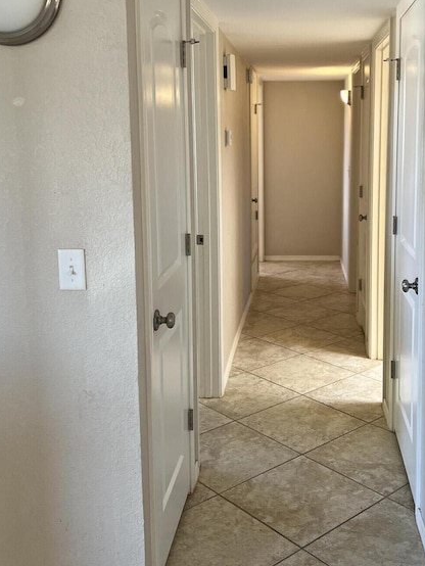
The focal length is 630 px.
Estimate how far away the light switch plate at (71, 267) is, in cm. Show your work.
Edges: (70, 248), (73, 291)
Physical size ≈ 12.4 cm
Size in pixels = sqrt((73 - 70)^2 + (291 - 248)^2) = 43 px
Depth = focal length * physical size / size in pixels = 630 * 12.4 / 43 = 181.7 cm
